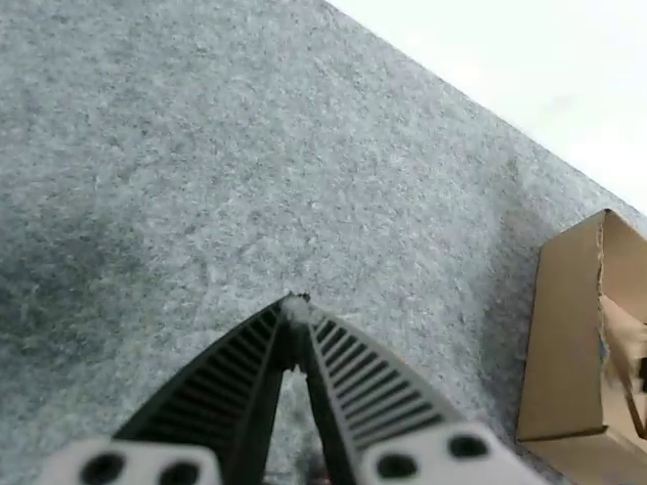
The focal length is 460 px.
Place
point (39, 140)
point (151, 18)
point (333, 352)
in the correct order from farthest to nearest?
point (151, 18) → point (39, 140) → point (333, 352)

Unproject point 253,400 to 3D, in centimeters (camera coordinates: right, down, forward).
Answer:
(-1.4, 3.2, 9.4)

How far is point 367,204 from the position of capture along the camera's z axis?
0.274 metres

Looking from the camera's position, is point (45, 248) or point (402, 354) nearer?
point (45, 248)

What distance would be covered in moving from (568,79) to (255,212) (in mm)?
285

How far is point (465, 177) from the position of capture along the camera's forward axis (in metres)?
0.333

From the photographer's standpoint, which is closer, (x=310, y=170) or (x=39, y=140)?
(x=39, y=140)

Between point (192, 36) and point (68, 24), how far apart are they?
0.066m

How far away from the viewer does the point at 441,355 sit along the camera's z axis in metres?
0.245

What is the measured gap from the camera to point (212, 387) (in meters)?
0.095

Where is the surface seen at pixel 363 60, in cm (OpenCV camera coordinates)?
(3.0, -13.5, 34.3)

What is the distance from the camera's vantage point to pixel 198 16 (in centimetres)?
28.3

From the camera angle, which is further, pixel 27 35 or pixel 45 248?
pixel 27 35

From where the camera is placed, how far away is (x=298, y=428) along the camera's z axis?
19.1 cm

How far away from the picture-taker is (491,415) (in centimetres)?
24.1

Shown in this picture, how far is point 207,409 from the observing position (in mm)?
90

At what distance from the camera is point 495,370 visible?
0.258 meters

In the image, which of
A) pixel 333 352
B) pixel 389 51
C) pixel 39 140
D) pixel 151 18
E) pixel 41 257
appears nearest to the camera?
pixel 333 352

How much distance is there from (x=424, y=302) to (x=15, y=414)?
0.629 feet

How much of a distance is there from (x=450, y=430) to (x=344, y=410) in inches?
0.82

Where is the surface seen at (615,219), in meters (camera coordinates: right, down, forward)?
(0.187, -0.015, 0.296)

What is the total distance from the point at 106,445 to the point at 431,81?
361 mm

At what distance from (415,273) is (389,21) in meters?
0.213
